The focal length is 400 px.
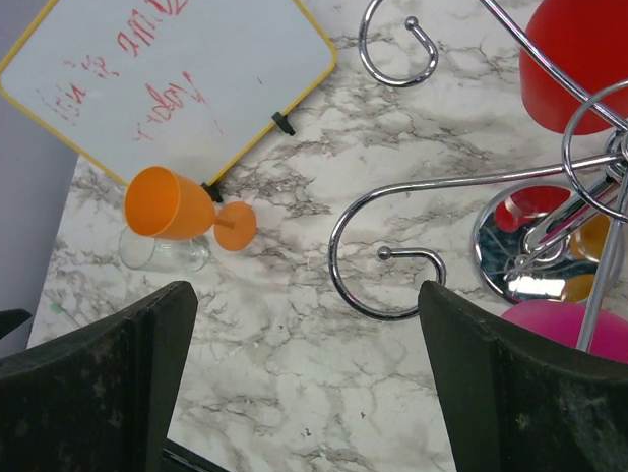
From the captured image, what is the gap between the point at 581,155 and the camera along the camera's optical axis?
43.0 centimetres

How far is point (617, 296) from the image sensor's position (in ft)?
1.307

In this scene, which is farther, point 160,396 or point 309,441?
point 309,441

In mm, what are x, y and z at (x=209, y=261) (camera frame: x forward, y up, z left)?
(610, -40, 159)

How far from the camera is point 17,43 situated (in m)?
0.470

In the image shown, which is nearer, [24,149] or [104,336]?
[104,336]

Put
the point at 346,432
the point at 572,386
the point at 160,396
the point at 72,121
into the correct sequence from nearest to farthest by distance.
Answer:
the point at 572,386 < the point at 160,396 < the point at 346,432 < the point at 72,121

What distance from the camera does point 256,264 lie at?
0.576 m

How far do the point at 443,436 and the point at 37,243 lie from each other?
79.3 centimetres

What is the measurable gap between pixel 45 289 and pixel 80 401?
0.827 meters

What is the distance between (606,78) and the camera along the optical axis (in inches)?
8.70

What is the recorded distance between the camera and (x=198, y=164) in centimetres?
58.2

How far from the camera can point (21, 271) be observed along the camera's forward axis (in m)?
0.763

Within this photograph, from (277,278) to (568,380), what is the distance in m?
0.511

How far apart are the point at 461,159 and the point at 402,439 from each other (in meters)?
0.342

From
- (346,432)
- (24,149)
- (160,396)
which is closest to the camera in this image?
(160,396)

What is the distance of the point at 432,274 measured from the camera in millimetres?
476

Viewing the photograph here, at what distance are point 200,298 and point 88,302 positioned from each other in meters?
0.247

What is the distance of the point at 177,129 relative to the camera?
55.2 cm

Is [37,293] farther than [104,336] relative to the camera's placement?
Yes

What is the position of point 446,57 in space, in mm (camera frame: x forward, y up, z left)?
(509, 230, -171)

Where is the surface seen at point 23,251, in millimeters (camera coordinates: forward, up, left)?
(760, -30, 554)

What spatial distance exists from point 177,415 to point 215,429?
0.072 m
